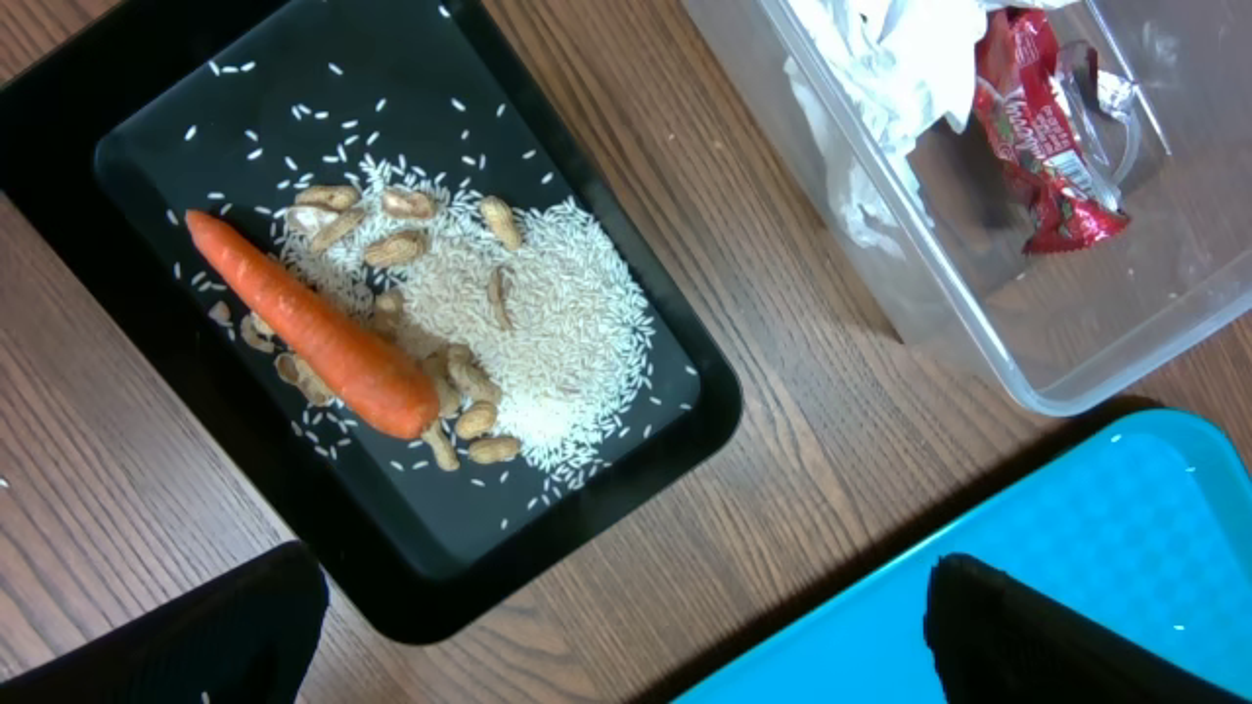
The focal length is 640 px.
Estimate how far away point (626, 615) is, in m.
0.320
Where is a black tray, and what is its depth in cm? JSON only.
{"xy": [423, 585], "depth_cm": 30.5}
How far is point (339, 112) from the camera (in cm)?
27.6
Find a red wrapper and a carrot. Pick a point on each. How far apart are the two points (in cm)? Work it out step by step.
Red wrapper: pixel (1067, 194), depth ≈ 24.3 cm
Carrot: pixel (376, 380), depth ≈ 26.2 cm
Gap in the image plane ≈ 28.3 cm
Depth gap = 26.2 - 24.3 = 1.9 cm
Straight-line distance = √(gap in the image plane² + depth gap²) = √(28.3² + 1.9²) = 28.4 cm
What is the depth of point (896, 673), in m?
0.331
